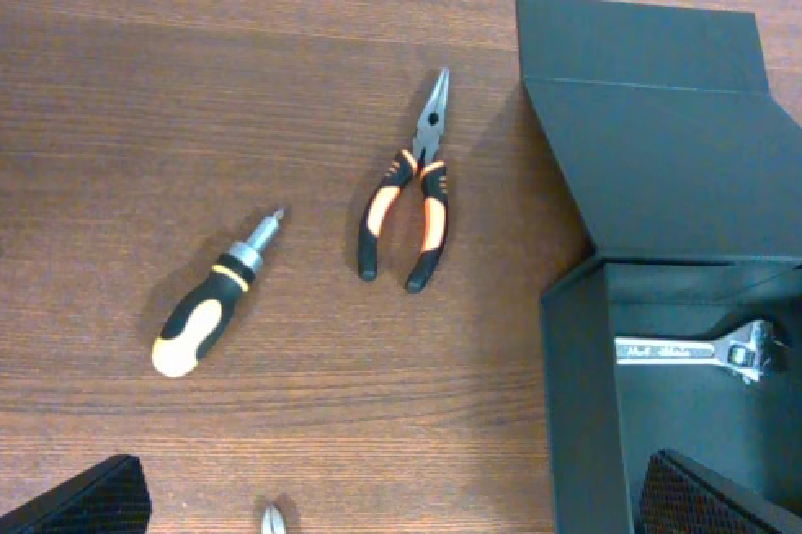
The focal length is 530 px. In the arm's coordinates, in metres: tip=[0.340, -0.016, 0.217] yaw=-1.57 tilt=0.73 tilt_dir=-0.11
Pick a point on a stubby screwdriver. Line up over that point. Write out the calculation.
Stubby screwdriver: pixel (209, 302)
Going straight down, the gripper lands at: (356, 455)
Offset right in the picture ≈ -0.085 m
Offset up in the picture ≈ 0.081 m
Picture right, in the arm's axes = (cos(yaw), sin(yaw)) = (cos(-1.57), sin(-1.57)) = (0.001, -1.000)
Picture up, in the arm's axes = (-sin(yaw), cos(yaw)) = (1.000, 0.001)
Move = offset right × picture right + offset up × picture up = -0.085 × (0.001, -1.000) + 0.081 × (1.000, 0.001) = (0.081, 0.085) m
Goal = tip + move = (0.340, -0.016) + (0.081, 0.085) = (0.421, 0.069) m
Distance to move = √(0.081² + 0.085²) = 0.117 m
Lined up already (within 0.02 m)? 0.117 ≥ 0.02, so no
